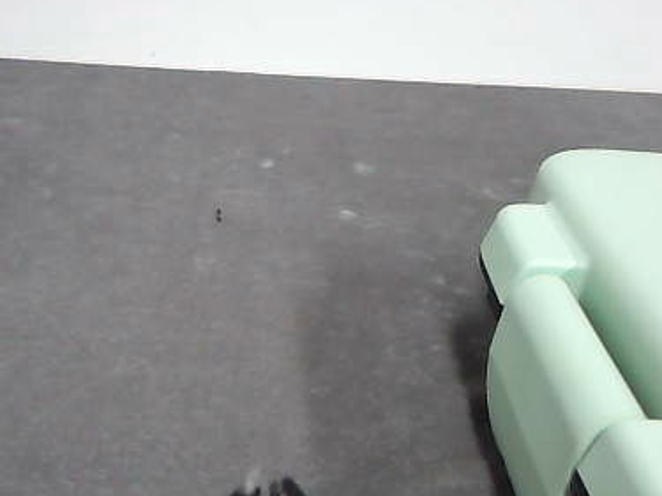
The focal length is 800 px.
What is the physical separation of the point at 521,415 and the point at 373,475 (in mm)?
61

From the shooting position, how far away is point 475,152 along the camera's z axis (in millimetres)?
579

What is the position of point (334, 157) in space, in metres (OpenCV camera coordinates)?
(0.002, -0.060, 0.548)

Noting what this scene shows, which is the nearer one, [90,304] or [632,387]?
[632,387]

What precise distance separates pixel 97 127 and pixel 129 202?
0.394 feet

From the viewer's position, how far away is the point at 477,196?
20.20 inches

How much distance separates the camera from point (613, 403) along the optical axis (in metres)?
0.221

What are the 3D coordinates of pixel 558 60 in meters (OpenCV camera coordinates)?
(0.194, -0.159, 0.726)

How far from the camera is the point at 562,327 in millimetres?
254

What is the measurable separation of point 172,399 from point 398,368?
0.100 metres

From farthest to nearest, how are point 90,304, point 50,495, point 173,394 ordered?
point 90,304, point 173,394, point 50,495

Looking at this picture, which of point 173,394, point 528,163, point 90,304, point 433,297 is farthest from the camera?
point 528,163

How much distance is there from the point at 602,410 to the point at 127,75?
538 millimetres

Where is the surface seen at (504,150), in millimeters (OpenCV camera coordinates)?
(121, -67, 584)

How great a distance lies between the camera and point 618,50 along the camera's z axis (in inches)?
28.62

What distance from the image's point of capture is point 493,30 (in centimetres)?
70.9

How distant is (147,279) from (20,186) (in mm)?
130

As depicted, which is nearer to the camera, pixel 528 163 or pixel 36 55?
pixel 528 163

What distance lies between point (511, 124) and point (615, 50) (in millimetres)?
159

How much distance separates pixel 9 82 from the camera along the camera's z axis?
0.625m

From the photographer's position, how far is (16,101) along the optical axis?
587 mm

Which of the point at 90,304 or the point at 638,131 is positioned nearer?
the point at 90,304

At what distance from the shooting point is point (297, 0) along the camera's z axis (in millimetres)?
680
